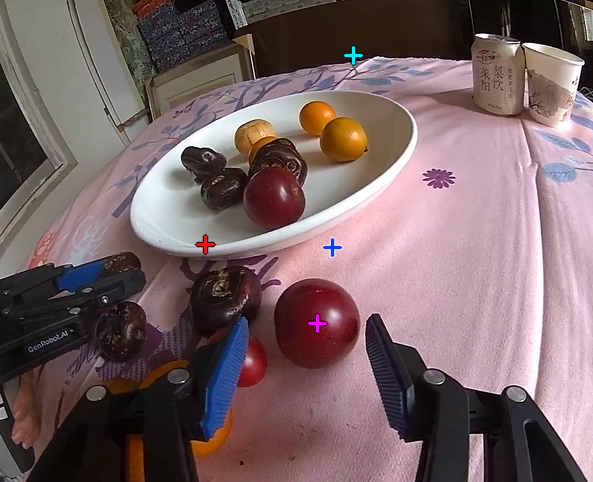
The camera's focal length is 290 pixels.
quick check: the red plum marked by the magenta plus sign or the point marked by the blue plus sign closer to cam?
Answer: red plum marked by the magenta plus sign
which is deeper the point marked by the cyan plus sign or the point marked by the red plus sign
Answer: point marked by the cyan plus sign
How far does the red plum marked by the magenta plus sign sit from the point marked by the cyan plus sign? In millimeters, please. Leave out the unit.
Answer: 1118
